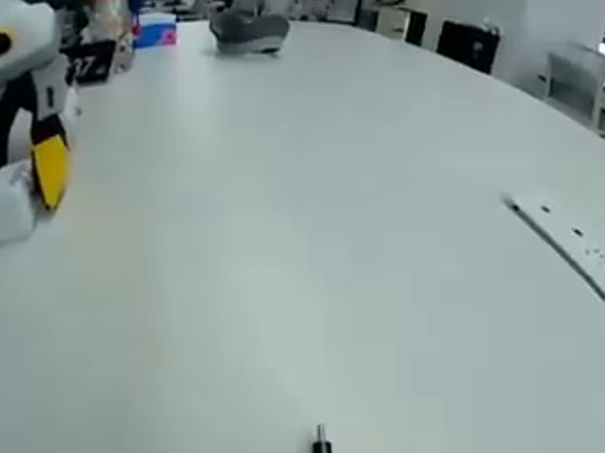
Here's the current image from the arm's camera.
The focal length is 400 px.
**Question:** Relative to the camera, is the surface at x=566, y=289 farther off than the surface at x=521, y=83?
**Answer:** no

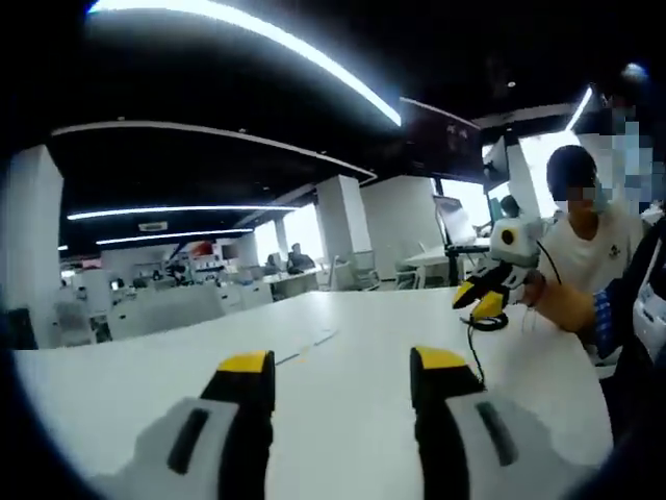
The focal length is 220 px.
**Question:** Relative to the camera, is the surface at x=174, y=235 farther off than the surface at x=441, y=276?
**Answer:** yes

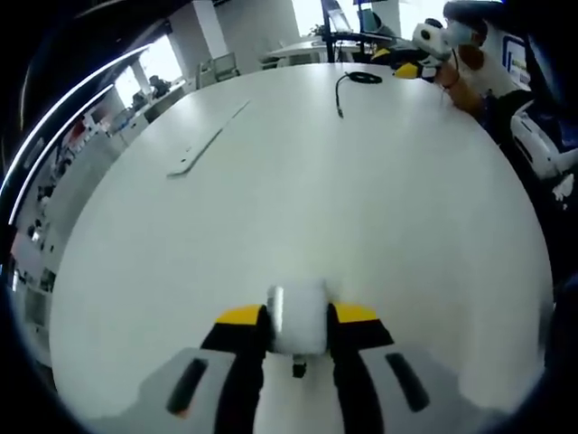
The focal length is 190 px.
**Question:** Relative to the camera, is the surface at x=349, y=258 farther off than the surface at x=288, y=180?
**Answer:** no

